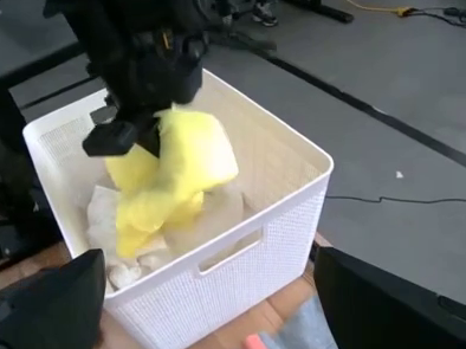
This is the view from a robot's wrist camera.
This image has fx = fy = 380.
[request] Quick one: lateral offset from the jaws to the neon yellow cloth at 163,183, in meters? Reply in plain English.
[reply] The left-right offset of the neon yellow cloth at 163,183 with respect to the end effector is 0.029 meters left.
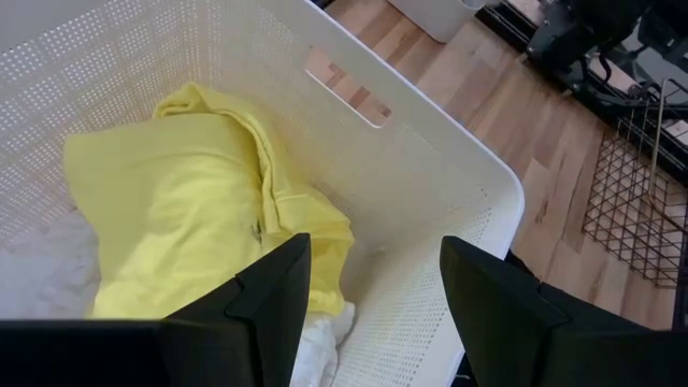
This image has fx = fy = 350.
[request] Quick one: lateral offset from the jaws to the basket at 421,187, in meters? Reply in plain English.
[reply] The left-right offset of the basket at 421,187 with respect to the end effector is 0.052 meters right.
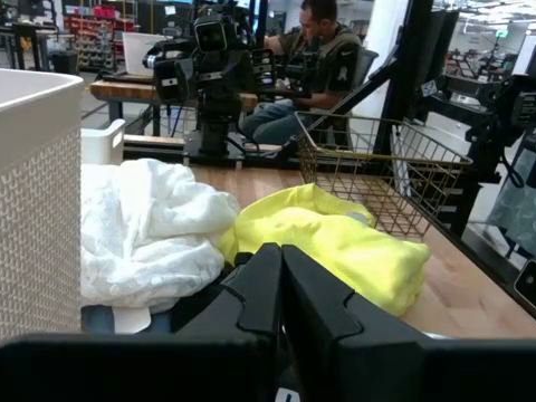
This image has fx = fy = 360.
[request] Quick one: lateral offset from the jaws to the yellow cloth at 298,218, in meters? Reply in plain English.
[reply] The left-right offset of the yellow cloth at 298,218 with respect to the end effector is 0.047 meters right.
